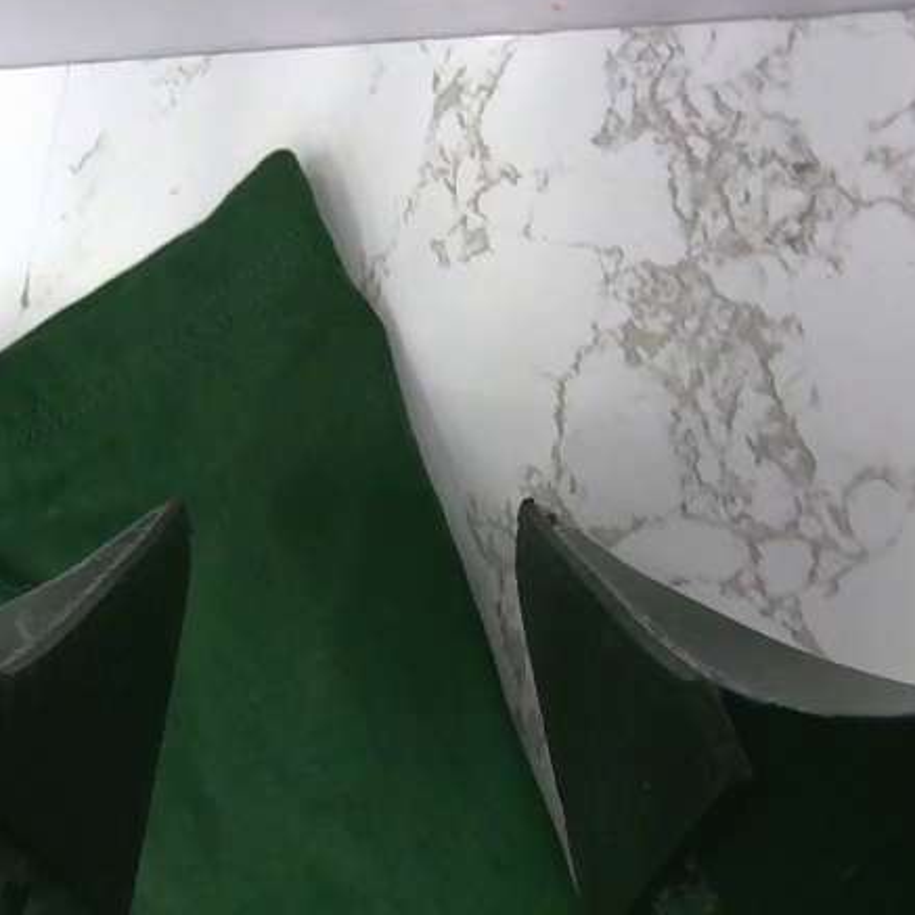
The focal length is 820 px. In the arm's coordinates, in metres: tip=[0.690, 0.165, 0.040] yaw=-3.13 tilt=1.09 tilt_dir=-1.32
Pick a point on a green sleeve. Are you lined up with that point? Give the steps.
Green sleeve: pixel (220, 539)
Going straight down, the gripper lands at: (381, 531)
Gap right in the picture ≈ -0.039 m
Gap up in the picture ≈ -0.001 m
Picture right, in the arm's axes = (cos(yaw), sin(yaw)) = (cos(-3.13), sin(-3.13)) = (-1.000, -0.012)
Picture up, in the arm's axes = (-sin(yaw), cos(yaw)) = (0.012, -1.000)
Move = gap right * picture right + gap up * picture up = -0.039 * (-1.000, -0.012) + (-0.001) * (0.012, -1.000) = (0.039, 0.001) m
Target = tip + move = (0.690, 0.165) + (0.039, 0.001) = (0.729, 0.166) m
Distance to move = sqrt(0.039^2 + 0.001^2) = 0.039 m
Lined up (within 0.02 m)? 0.039 >= 0.02, so no
